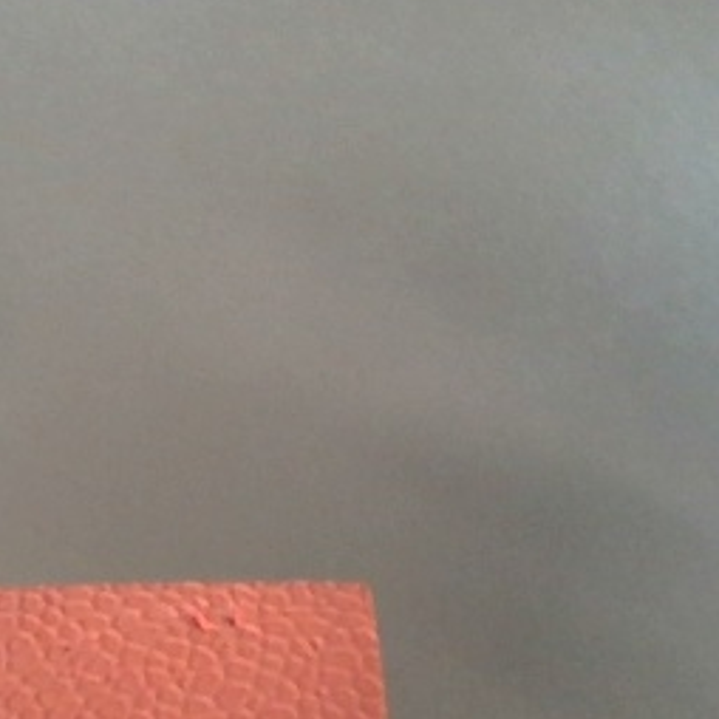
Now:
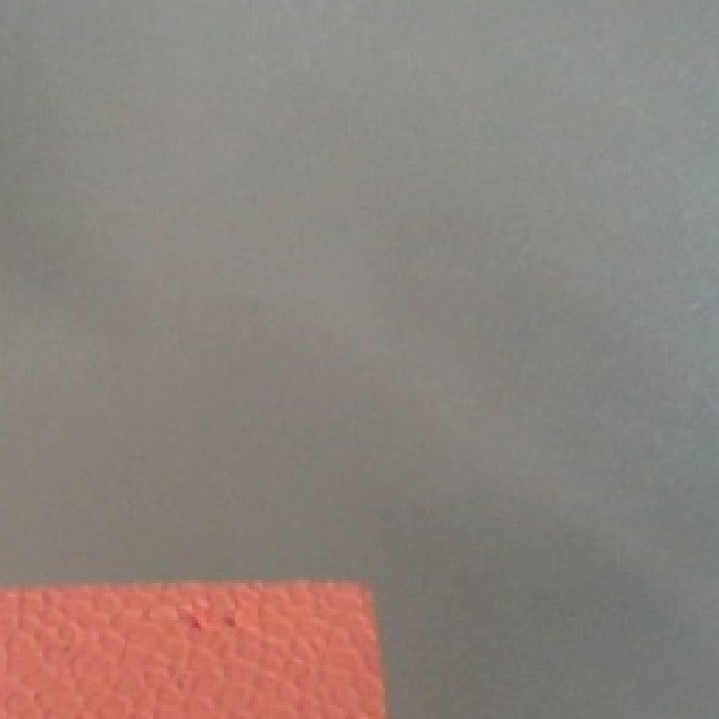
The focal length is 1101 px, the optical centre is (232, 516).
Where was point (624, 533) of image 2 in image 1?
[537, 444]
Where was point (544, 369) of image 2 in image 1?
[426, 317]
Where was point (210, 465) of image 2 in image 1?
[158, 477]
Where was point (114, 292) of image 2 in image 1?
[34, 345]
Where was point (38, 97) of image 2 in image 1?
out of view
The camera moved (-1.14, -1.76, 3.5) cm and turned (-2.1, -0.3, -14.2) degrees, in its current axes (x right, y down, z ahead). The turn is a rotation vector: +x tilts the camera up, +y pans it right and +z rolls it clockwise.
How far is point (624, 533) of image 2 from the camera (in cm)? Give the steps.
Match in image 1: (537, 444)
Lens distortion: small
Without the rotation = (537, 444) rotated by (2.1, 0.3, 14.2) degrees = (557, 482)
Disparity in x = 557 - 624 = -67 px
Pixels from centre = 557 - 232 = 325 px
Depth = (focal length * move right - pixels from centre * move ahead) / disparity = (1101 * (-1.14) - 325 * 3.5) / (-67) = (-1255.14 - 1137.5) / (-67) = -2392.64 / (-67) = 35.7 cm
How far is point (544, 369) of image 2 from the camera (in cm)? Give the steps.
Match in image 1: (426, 317)
Lens distortion: small
Without the rotation = (426, 317) rotated by (2.1, 0.3, 14.2) degrees = (481, 330)
Disparity in x = 481 - 544 = -63 px
Pixels from centre = 481 - 232 = 249 px
Depth = (focal length * move right - pixels from centre * move ahead) / disparity = (1101 * (-1.14) - 249 * 3.5) / (-63) = (-1255.14 - 871.5) / (-63) = -2126.64 / (-63) = 33.8 cm
